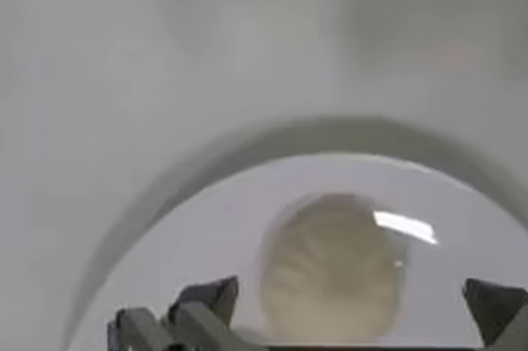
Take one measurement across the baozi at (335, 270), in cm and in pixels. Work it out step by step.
Actual size: about 8.0 cm
Edge pixels: (264, 270), (401, 270)
Size in pixels = 401 - 264 = 137 px
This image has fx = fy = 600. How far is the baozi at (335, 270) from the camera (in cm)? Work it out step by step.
Distance from the camera = focal length * actual size / size in pixels = 600 * 8.0 / 137 = 35.0 cm
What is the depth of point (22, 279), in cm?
33.9
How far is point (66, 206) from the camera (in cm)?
34.4
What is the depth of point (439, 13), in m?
0.373
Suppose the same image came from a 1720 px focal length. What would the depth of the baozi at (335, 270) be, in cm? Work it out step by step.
Distance from the camera = focal length * actual size / size in pixels = 1720 * 8.0 / 137 = 100.4 cm
